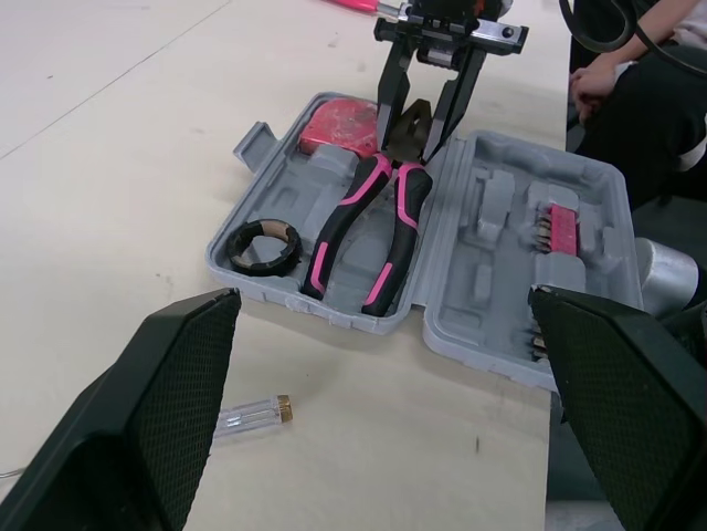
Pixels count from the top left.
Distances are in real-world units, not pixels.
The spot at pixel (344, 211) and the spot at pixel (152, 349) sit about 20.3 centimetres from each other.
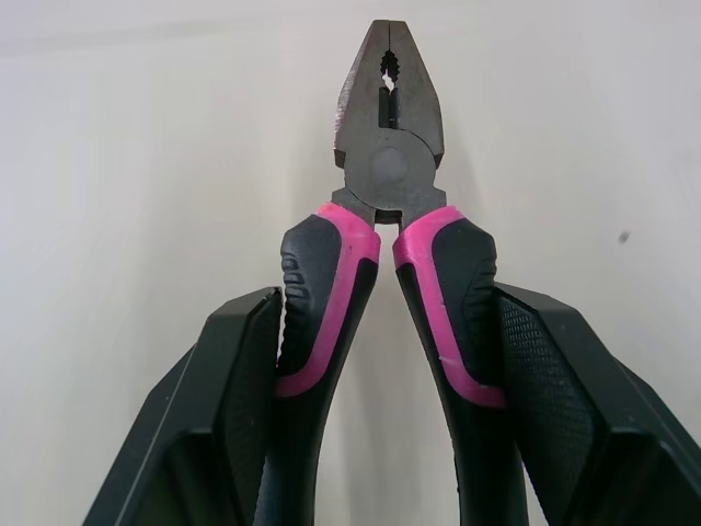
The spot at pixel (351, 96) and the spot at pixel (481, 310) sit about 6.4 centimetres from each other.
